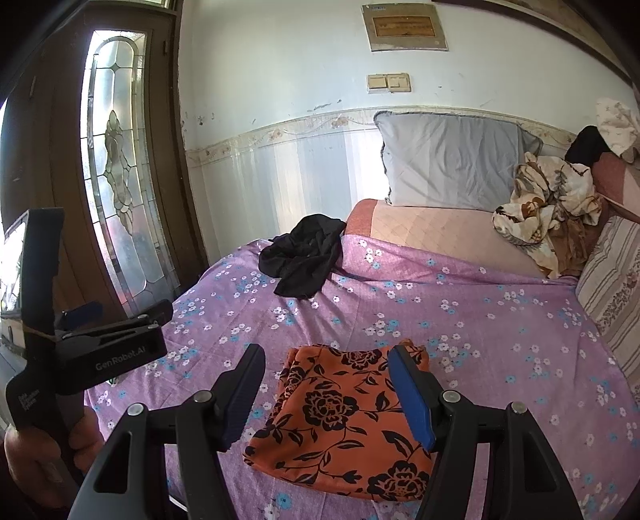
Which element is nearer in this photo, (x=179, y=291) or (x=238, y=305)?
(x=238, y=305)

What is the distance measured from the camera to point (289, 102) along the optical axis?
870 mm

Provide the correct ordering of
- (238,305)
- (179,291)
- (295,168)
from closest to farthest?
(238,305), (295,168), (179,291)

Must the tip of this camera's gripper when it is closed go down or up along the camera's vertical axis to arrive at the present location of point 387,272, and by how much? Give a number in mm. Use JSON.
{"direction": "up", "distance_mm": 68}

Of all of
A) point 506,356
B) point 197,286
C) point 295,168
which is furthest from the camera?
point 295,168

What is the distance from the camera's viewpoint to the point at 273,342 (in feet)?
1.76

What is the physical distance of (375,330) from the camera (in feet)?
1.78

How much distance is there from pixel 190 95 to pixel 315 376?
4.956 feet

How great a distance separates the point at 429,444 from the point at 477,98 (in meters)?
1.12

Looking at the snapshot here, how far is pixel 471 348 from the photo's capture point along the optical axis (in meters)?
0.44

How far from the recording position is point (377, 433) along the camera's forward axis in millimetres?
268

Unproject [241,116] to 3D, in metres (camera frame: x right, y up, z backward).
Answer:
(-0.405, 0.810, -0.951)

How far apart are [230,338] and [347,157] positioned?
2.661ft

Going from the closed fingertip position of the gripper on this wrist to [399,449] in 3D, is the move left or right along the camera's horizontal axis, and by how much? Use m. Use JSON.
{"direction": "right", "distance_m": 0.090}

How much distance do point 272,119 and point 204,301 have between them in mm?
842

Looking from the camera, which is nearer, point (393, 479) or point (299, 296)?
point (393, 479)

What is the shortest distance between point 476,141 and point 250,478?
1.08 metres

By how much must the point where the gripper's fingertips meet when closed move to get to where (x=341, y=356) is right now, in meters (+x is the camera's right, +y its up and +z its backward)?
(0.029, -0.096, -0.295)

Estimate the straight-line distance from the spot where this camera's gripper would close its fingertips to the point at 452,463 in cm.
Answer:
9.0

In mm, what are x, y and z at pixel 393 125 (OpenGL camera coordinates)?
(247, 569, -735)

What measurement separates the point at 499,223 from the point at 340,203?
652mm

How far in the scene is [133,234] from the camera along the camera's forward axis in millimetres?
837

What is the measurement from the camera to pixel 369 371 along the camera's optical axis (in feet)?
1.28

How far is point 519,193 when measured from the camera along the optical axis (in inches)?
23.56

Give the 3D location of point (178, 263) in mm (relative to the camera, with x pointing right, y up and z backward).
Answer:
(-760, 100, -1112)

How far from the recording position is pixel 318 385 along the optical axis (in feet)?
1.14

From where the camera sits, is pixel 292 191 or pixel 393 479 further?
pixel 292 191
